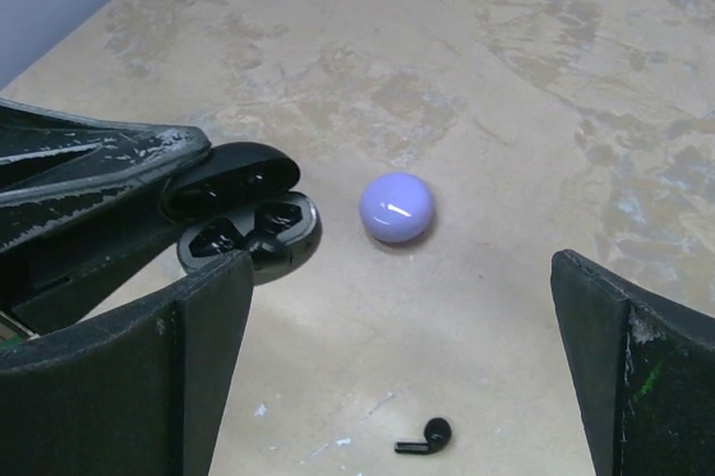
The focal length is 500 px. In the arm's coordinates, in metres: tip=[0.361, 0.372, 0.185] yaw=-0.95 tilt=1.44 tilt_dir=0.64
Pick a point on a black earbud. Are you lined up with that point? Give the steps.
Black earbud: pixel (438, 431)
Going straight down, the gripper lands at: (445, 383)
Error right in the picture ~ -0.004 m
Error up in the picture ~ -0.028 m
Picture right, in the arm's axes = (cos(yaw), sin(yaw)) = (cos(-0.95), sin(-0.95)) = (0.582, -0.813)
Picture up, in the arm's axes = (-sin(yaw), cos(yaw)) = (0.813, 0.582)
Move = error right * picture right + error up * picture up = -0.004 * (0.582, -0.813) + (-0.028) * (0.813, 0.582) = (-0.025, -0.013) m
New position = tip + move = (0.361, 0.372) + (-0.025, -0.013) = (0.336, 0.359) m
Length of the move = sqrt((-0.025)**2 + (-0.013)**2) = 0.028 m
Lined up (within 0.02 m)? 0.028 >= 0.02, so no
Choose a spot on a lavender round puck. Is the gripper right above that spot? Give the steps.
Lavender round puck: pixel (395, 207)
Going straight down, the gripper lands at: (445, 383)
Error right in the picture ~ -0.026 m
Error up in the picture ~ 0.106 m
Picture right, in the arm's axes = (cos(yaw), sin(yaw)) = (cos(-0.95), sin(-0.95)) = (0.582, -0.813)
Picture up, in the arm's axes = (-sin(yaw), cos(yaw)) = (0.813, 0.582)
Move = error right * picture right + error up * picture up = -0.026 * (0.582, -0.813) + 0.106 * (0.813, 0.582) = (0.071, 0.083) m
New position = tip + move = (0.361, 0.372) + (0.071, 0.083) = (0.432, 0.455) m
Length of the move = sqrt(0.071**2 + 0.083**2) = 0.109 m
Lined up (within 0.02 m)? 0.109 >= 0.02, so no
